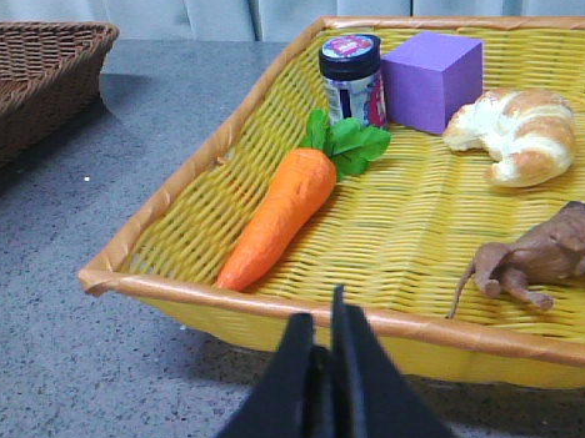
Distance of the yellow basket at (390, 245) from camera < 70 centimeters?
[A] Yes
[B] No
[A] Yes
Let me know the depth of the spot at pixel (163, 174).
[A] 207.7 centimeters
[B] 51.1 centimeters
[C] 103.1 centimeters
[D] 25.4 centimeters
[B] 51.1 centimeters
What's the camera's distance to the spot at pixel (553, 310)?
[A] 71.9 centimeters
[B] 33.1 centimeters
[B] 33.1 centimeters
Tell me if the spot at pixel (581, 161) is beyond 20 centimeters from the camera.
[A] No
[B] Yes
[B] Yes
